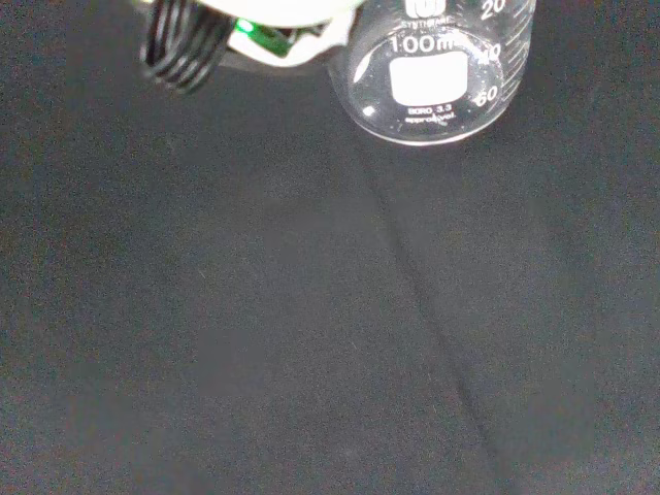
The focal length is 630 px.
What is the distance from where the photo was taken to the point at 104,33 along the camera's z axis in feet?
1.211

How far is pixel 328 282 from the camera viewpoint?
283 mm

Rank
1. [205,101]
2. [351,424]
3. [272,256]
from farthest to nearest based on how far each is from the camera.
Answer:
1. [205,101]
2. [272,256]
3. [351,424]

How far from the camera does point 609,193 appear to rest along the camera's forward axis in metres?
0.297

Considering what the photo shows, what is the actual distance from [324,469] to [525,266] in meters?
0.123

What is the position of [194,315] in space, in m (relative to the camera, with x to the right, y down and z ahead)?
(-0.061, 0.029, 0.279)

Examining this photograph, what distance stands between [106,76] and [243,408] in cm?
20.7

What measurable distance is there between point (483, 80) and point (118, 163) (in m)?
0.184

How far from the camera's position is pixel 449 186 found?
0.998ft

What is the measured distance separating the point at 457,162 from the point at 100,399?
0.195 meters

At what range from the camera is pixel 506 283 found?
27.7 centimetres

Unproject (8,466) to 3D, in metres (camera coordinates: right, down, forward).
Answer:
(-0.128, 0.086, 0.251)

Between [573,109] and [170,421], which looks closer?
[170,421]

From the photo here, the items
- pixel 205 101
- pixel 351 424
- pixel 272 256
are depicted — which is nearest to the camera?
pixel 351 424

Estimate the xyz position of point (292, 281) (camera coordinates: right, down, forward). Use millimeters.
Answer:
(-18, 15, 284)

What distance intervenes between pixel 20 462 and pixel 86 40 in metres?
0.236

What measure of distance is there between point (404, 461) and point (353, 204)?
0.394 feet

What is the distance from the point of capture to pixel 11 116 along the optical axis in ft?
1.122

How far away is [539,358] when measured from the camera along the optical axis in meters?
0.260

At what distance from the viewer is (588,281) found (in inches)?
10.85

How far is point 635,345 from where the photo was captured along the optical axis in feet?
0.854

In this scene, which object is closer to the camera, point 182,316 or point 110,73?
point 182,316
